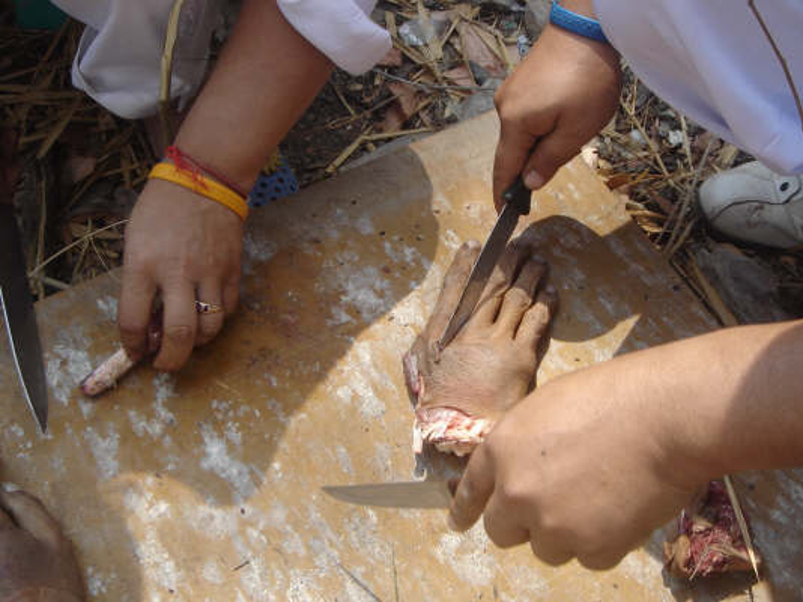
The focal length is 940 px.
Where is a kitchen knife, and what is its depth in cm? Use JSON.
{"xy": [489, 256], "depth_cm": 67.3}
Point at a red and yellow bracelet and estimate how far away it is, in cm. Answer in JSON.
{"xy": [202, 187], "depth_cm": 65.2}
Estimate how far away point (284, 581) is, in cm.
60.8
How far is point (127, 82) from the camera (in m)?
0.74
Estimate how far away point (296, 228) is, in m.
0.73
